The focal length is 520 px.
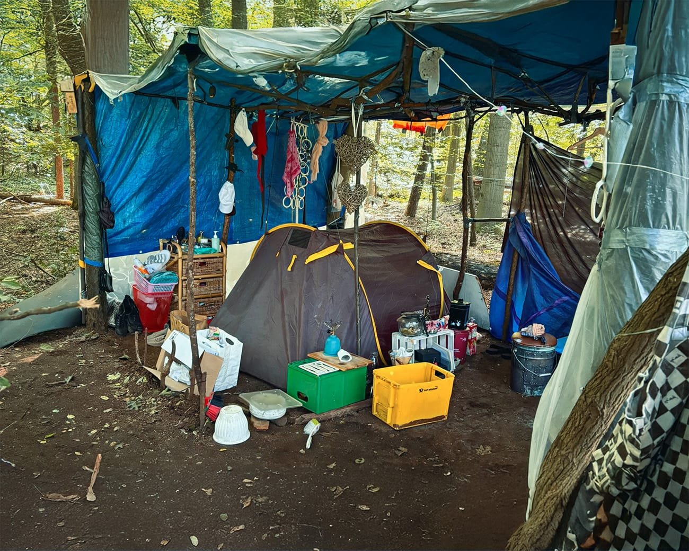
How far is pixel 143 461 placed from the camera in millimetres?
3238

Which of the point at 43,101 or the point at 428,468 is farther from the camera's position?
the point at 43,101

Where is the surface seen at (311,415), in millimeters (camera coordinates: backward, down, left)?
(-3873, 1051, 244)

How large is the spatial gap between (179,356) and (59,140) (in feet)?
22.9

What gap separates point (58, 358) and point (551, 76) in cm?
523

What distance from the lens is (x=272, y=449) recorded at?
11.3 ft

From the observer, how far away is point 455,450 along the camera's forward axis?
354 cm

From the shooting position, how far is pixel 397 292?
201 inches

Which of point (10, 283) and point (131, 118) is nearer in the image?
point (10, 283)

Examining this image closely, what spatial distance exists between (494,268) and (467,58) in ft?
14.6

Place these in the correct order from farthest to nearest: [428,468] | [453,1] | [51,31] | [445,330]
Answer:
[51,31], [445,330], [428,468], [453,1]

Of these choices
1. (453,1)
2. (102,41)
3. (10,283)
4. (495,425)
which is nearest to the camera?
(10,283)

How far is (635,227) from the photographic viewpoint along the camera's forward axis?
199 cm

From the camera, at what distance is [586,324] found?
83.6 inches

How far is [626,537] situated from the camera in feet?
5.31

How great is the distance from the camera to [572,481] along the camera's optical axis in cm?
180

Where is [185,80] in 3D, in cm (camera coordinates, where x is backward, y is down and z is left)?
(-505, -191, 156)

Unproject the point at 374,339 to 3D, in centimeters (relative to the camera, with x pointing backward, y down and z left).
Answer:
(-476, 59, -28)

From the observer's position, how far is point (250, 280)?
4906 millimetres

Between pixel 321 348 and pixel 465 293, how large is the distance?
2500 millimetres

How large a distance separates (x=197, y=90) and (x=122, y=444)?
380cm

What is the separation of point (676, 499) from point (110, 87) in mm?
5226

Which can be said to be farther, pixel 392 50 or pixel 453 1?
pixel 392 50
